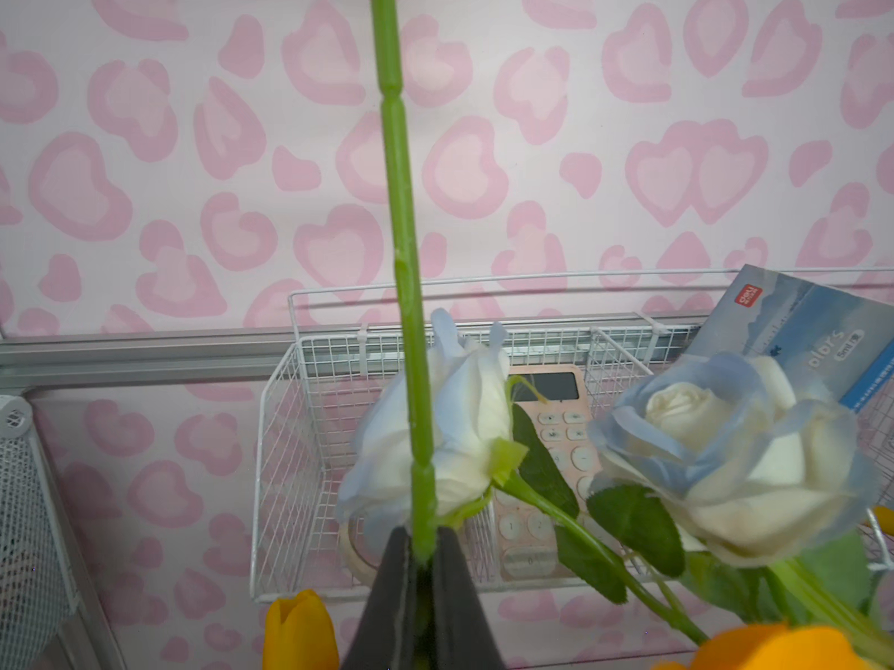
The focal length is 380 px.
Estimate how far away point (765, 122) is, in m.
0.305
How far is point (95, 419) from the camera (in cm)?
34.0
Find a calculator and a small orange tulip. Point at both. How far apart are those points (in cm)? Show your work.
Calculator: pixel (560, 417), depth: about 27.9 cm
Small orange tulip: pixel (299, 629), depth: about 16.7 cm
Difference in the image plane: about 17.0 cm
Depth difference = 27.9 - 16.7 = 11.2 cm
Distance = sqrt(difference in the image plane^2 + depth difference^2) = sqrt(17.0^2 + 11.2^2) = 20.4 cm
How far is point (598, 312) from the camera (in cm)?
34.0
